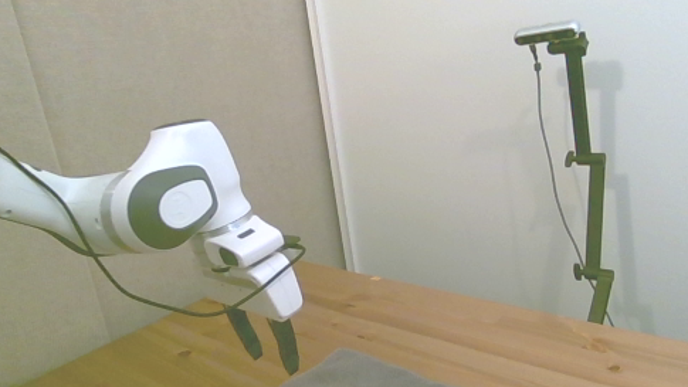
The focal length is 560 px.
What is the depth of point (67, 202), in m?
0.626
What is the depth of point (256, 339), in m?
0.800
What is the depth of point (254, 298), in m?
0.694
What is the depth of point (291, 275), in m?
0.673
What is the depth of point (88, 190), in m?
0.625
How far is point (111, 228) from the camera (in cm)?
59.2
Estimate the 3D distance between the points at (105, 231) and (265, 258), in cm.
17.6
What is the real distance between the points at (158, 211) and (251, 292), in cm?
16.9
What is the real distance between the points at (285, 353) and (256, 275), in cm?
13.4
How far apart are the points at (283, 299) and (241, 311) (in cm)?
14.8
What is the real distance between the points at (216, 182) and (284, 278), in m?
0.139
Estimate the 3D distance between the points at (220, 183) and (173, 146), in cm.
6.9
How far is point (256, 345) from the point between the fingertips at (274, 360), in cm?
4.2
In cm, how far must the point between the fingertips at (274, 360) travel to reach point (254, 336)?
4.8
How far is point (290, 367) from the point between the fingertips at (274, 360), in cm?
5.0
